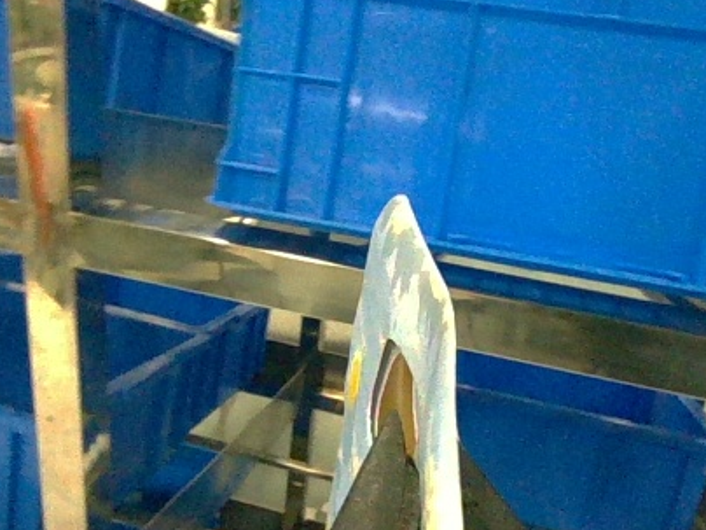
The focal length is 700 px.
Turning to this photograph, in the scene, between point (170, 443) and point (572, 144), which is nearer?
point (572, 144)

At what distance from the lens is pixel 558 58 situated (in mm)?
352

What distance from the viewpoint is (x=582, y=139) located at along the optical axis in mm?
355

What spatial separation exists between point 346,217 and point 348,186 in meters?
0.017

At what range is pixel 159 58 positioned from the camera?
83.0 centimetres

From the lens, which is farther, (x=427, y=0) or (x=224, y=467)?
(x=224, y=467)

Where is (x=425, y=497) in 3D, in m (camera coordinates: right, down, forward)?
(0.008, 0.027, 0.080)

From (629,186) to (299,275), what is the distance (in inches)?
7.37

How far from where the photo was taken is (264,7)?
0.382m

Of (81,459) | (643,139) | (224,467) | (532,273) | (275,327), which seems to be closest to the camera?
(643,139)

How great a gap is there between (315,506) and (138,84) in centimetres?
94.9

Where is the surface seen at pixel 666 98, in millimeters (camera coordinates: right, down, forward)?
(155, -82, 345)

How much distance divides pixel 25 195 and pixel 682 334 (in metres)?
0.394

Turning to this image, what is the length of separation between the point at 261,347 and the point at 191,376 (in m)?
0.314

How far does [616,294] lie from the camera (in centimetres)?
42.3

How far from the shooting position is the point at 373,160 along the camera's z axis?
14.96 inches

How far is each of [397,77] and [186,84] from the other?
59.9cm

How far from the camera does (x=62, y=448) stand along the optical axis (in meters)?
0.511

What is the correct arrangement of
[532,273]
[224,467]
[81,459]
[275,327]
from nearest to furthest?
1. [532,273]
2. [81,459]
3. [224,467]
4. [275,327]

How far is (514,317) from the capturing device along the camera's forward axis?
384 millimetres

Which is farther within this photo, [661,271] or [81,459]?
[81,459]

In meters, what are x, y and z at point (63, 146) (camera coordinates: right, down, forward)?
(-0.177, -0.073, 0.421)

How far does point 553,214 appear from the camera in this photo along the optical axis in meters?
0.363
